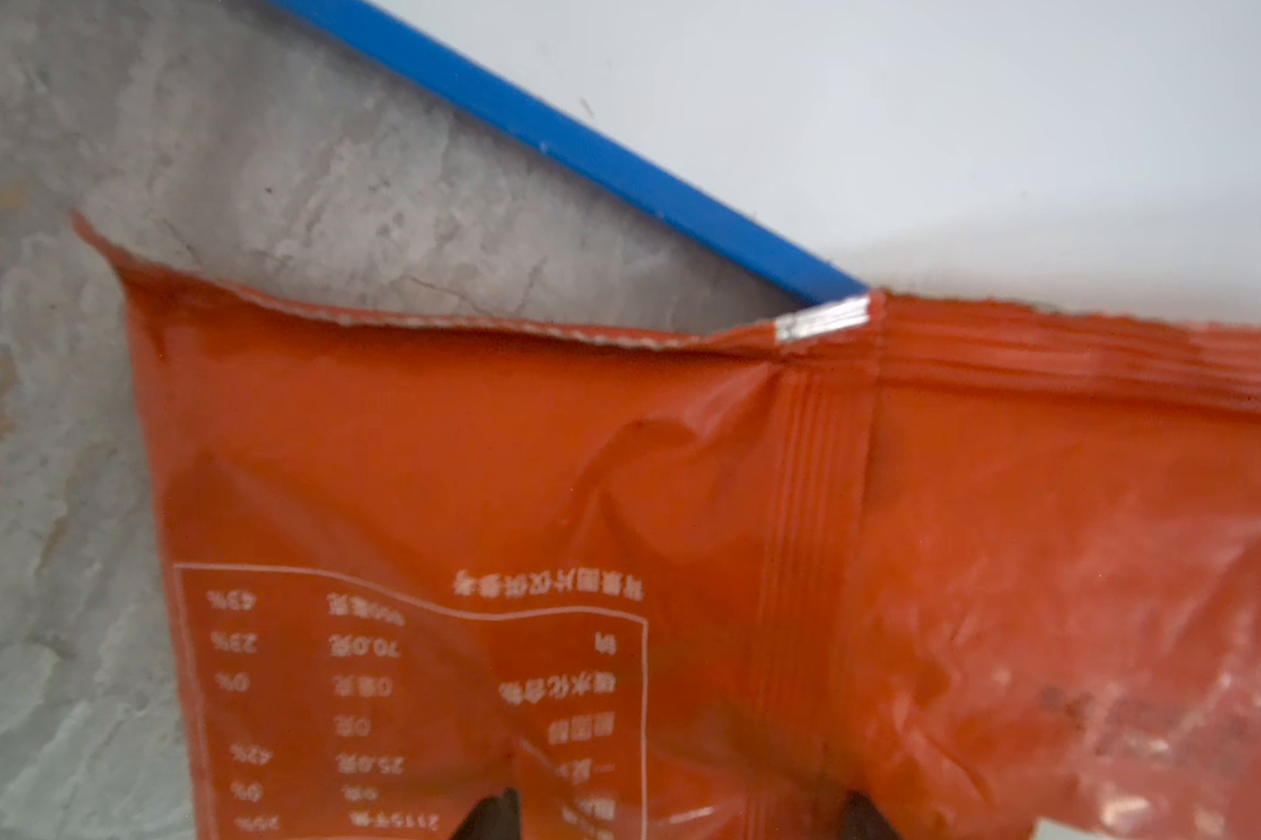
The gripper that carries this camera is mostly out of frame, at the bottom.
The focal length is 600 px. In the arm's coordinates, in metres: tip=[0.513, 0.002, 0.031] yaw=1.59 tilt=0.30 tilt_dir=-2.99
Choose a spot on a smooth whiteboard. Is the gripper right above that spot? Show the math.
Smooth whiteboard: at (1063, 95)
Spot straight below the gripper: (683, 822)
Gap right in the picture ≈ 0.046 m
Gap up in the picture ≈ 0.097 m
Picture right, in the arm's axes = (cos(yaw), sin(yaw)) = (cos(1.59), sin(1.59)) = (-0.019, 1.000)
Picture up, in the arm's axes = (-sin(yaw), cos(yaw)) = (-1.000, -0.019)
Move = gap right × picture right + gap up × picture up = 0.046 × (-0.019, 1.000) + 0.097 × (-1.000, -0.019) = (-0.098, 0.044) m
Goal = tip + move = (0.513, 0.002) + (-0.098, 0.044) = (0.415, 0.046) m
Distance to move = √((-0.098)² + 0.044²) = 0.107 m
Lined up (within 0.02 m)? 0.107 ≥ 0.02, so no
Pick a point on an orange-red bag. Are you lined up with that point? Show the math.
Orange-red bag: at (969, 515)
Spot straight below the gripper: (683, 822)
Gap right in the picture ≈ 0.041 m
Gap up in the picture ≈ 0.047 m
Picture right, in the arm's axes = (cos(yaw), sin(yaw)) = (cos(1.59), sin(1.59)) = (-0.019, 1.000)
Picture up, in the arm's axes = (-sin(yaw), cos(yaw)) = (-1.000, -0.019)
Move = gap right × picture right + gap up × picture up = 0.041 × (-0.019, 1.000) + 0.047 × (-1.000, -0.019) = (-0.048, 0.040) m
Goal = tip + move = (0.513, 0.002) + (-0.048, 0.040) = (0.465, 0.042) m
Distance to move = √((-0.048)² + 0.040²) = 0.062 m
Lined up (within 0.02 m)? 0.062 ≥ 0.02, so no
